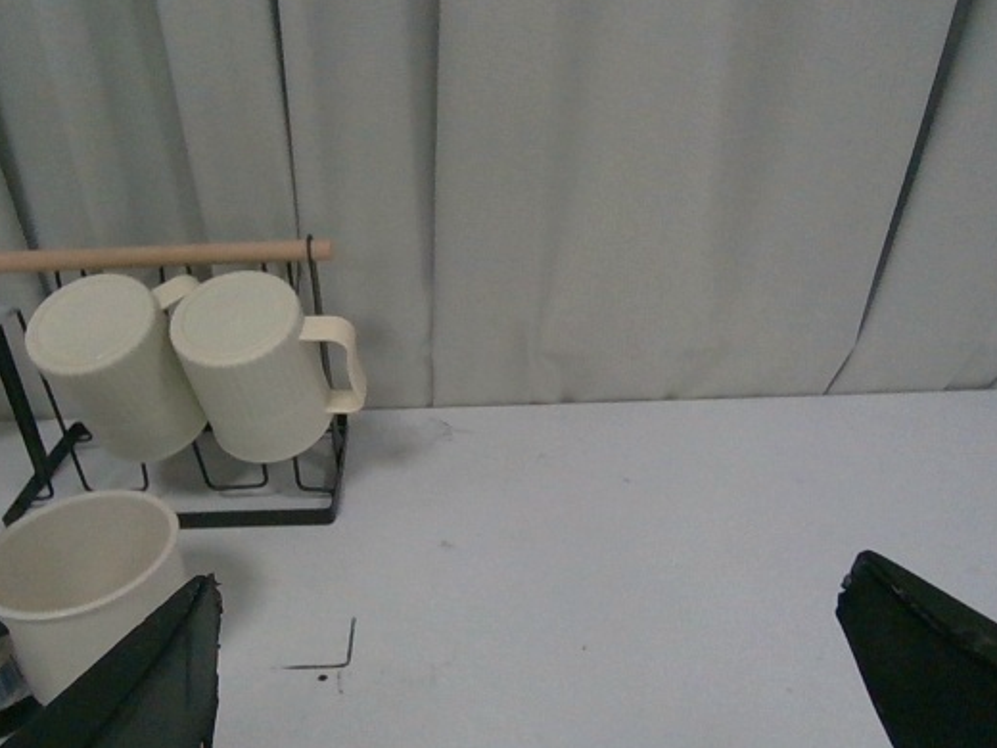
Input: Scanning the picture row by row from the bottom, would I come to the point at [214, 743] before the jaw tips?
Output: yes
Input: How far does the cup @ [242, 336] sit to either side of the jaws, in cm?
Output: left: 12.0 centimetres
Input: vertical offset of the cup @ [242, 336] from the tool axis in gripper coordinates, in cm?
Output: down: 11.3 centimetres
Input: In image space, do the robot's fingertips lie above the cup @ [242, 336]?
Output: no
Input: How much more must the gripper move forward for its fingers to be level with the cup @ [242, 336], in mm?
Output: about 320 millimetres
